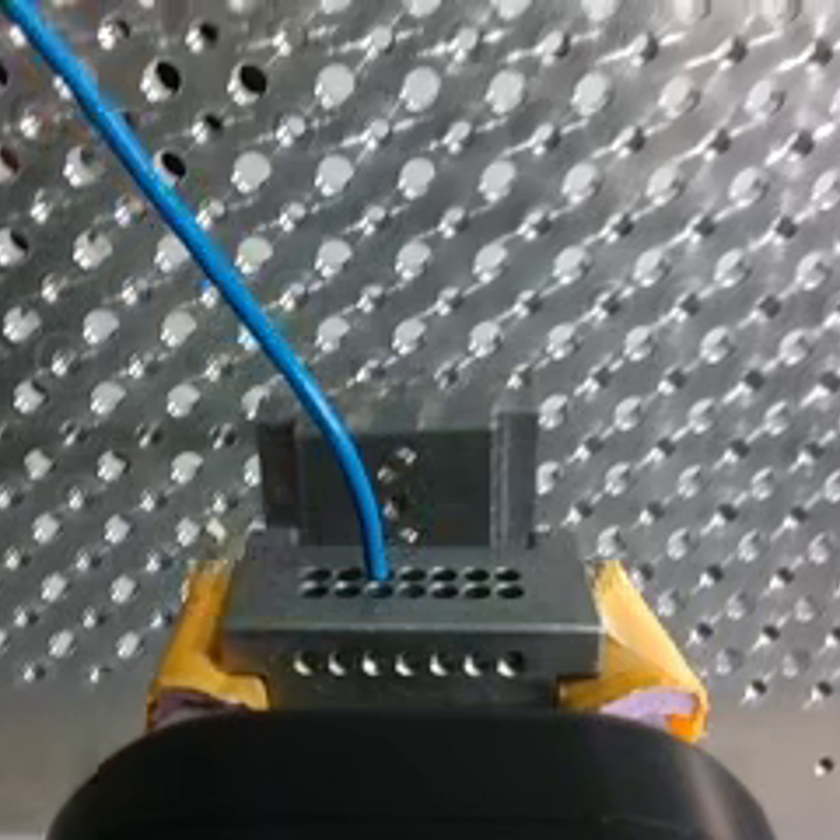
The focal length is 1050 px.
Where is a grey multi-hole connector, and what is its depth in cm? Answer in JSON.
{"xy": [460, 635], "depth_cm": 11.3}
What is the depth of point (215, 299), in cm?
27.0
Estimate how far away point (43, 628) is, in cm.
31.5
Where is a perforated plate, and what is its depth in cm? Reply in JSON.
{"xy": [740, 222], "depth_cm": 26.0}
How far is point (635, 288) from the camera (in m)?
0.268
